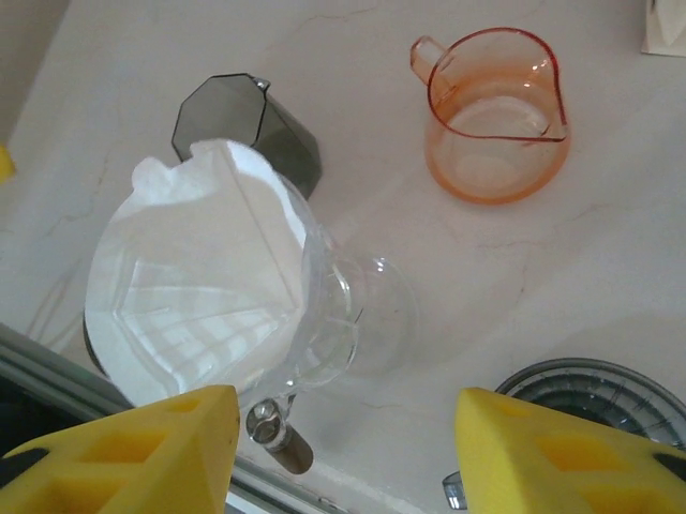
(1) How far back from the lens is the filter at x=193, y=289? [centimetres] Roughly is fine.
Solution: 19 centimetres
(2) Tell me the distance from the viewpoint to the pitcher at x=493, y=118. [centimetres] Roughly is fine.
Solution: 33 centimetres
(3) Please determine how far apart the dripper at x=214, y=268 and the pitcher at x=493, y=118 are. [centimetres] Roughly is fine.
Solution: 26 centimetres
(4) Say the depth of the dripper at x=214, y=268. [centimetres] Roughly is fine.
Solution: 19 centimetres
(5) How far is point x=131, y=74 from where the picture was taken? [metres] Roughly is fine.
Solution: 0.51 metres
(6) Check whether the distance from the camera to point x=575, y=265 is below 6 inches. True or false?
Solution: False
